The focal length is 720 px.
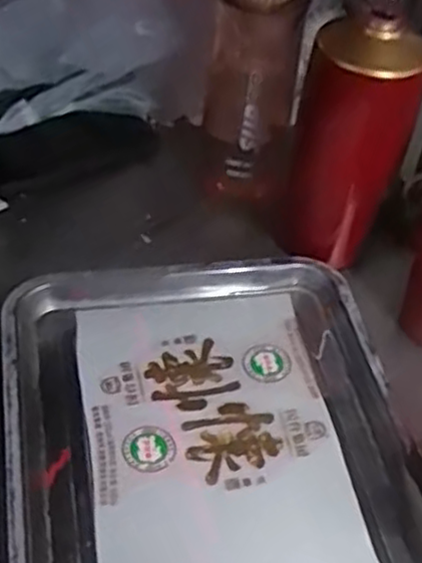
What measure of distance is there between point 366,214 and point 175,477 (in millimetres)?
269

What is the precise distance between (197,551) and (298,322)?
0.651ft

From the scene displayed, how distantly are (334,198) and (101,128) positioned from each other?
0.250 meters

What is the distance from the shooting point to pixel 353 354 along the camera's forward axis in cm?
50.9

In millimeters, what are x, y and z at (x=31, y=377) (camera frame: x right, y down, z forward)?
(-120, 65, 477)

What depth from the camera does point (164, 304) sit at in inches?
21.11

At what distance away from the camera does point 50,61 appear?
667 millimetres

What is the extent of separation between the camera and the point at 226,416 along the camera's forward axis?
47.5cm

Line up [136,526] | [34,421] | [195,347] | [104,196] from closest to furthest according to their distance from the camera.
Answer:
[136,526]
[34,421]
[195,347]
[104,196]

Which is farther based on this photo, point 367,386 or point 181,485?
point 367,386

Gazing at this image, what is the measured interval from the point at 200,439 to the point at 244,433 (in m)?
0.029

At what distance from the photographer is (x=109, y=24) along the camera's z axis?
2.059ft

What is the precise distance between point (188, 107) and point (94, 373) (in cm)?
32.7

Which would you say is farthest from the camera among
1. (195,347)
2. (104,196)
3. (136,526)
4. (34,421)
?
(104,196)

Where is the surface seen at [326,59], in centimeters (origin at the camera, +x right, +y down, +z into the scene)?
(7.8, -14.7, 51.4)

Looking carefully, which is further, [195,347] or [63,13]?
[63,13]

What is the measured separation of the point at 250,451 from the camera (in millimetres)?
458

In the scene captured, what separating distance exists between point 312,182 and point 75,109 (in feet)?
0.856

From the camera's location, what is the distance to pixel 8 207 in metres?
0.603

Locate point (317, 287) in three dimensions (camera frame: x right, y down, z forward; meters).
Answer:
(0.081, 0.006, 0.552)

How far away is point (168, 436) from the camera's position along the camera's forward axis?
0.460 m

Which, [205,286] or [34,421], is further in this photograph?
[205,286]

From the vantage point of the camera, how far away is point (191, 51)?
2.165ft
